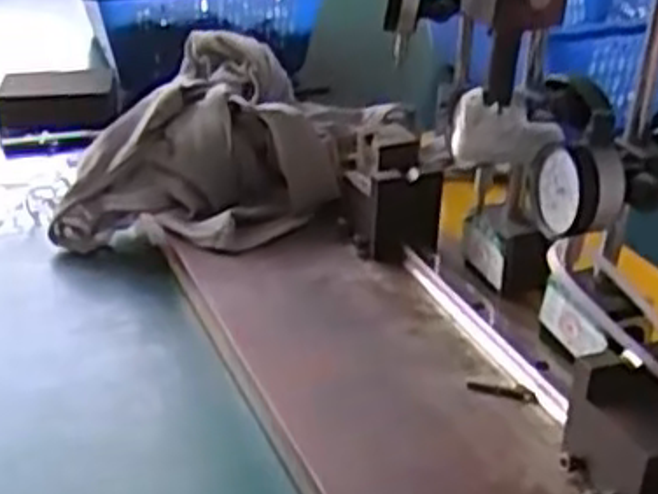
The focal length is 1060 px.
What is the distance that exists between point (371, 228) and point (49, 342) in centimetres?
19.3

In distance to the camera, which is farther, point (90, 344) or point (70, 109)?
point (70, 109)

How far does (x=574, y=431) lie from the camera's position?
45.2 cm

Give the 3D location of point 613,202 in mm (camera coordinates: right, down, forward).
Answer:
(112, -17, 443)

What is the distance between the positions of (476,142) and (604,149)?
54 mm

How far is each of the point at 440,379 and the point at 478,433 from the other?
44mm

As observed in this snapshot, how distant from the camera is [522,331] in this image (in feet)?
1.82

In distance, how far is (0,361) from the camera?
55.4 centimetres

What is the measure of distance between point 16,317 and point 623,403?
1.099 feet

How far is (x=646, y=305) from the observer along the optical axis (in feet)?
1.66

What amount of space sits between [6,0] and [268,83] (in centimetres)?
76.1

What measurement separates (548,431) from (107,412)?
0.694 ft

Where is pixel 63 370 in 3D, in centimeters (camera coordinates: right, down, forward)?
(-14.1, 6.5, 54.9)

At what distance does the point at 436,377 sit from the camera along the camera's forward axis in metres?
0.51

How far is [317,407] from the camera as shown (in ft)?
1.61

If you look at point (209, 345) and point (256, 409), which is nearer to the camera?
point (256, 409)

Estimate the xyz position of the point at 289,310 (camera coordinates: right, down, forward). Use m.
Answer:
(-0.021, 0.034, 0.567)

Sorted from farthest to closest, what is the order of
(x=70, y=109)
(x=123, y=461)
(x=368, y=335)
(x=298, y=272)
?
(x=70, y=109) → (x=298, y=272) → (x=368, y=335) → (x=123, y=461)

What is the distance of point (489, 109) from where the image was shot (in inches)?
18.22

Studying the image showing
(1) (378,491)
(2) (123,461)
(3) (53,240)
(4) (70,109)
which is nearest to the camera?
(1) (378,491)

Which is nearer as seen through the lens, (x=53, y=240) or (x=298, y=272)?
(x=298, y=272)

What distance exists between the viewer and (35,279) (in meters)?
0.64

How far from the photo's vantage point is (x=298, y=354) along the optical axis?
533 millimetres
